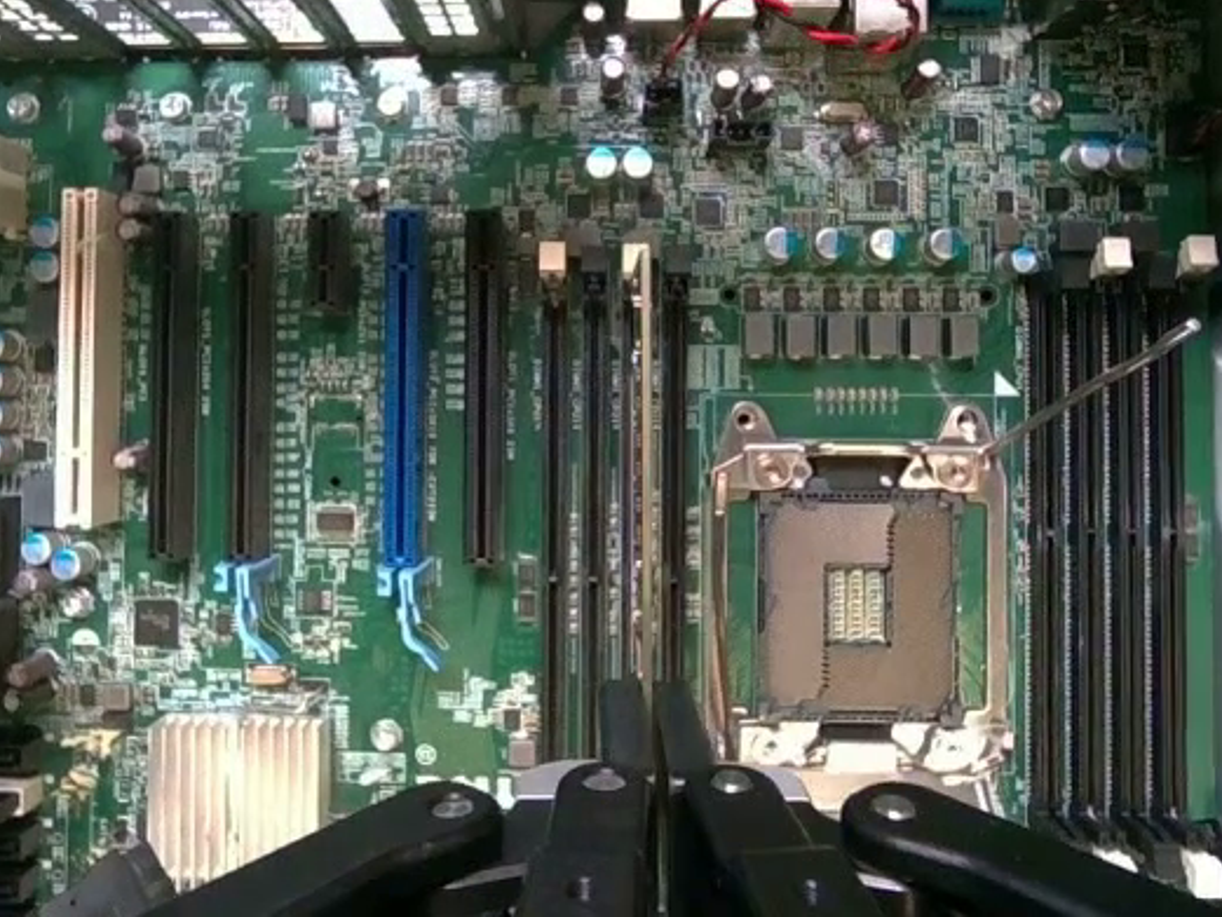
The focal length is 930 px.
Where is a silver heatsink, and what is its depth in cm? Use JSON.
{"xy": [240, 782], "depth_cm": 23.5}
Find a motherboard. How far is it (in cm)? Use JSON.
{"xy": [428, 399], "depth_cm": 24.1}
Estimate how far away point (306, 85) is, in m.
0.246
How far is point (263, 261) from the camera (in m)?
0.239
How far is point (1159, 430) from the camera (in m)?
0.231
